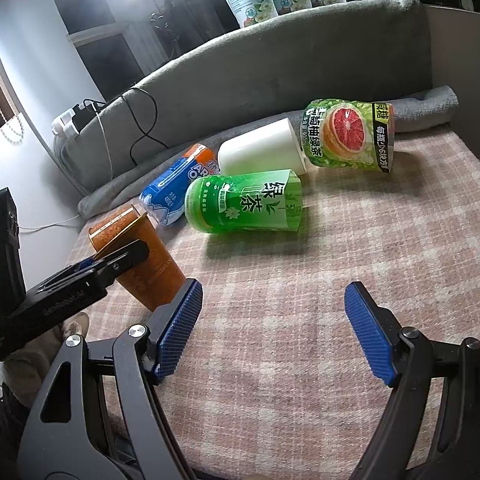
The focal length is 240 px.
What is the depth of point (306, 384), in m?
0.139
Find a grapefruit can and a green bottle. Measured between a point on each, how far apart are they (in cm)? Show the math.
Grapefruit can: pixel (339, 132), depth ≈ 22.1 cm
Green bottle: pixel (266, 200), depth ≈ 21.1 cm
Gap in the image plane ≈ 10.1 cm
Depth gap = 22.1 - 21.1 = 1.0 cm
Total distance = √(gap in the image plane² + depth gap²) = √(10.1² + 1.0²) = 10.1 cm
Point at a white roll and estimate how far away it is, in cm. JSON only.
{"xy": [270, 148], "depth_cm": 25.4}
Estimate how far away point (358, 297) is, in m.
0.099
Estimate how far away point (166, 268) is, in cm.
20.0
